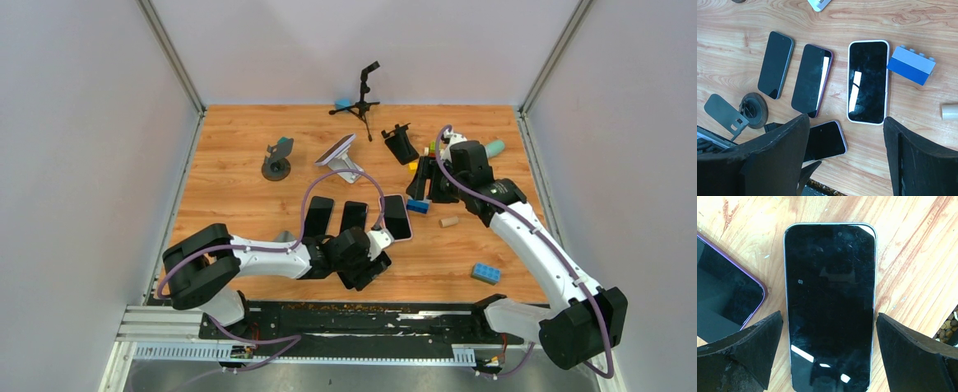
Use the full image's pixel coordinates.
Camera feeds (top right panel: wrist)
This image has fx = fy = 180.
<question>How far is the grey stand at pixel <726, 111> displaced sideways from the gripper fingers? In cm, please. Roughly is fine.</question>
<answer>27 cm left.</answer>
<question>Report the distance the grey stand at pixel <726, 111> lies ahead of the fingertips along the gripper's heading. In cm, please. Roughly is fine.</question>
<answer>14 cm.</answer>
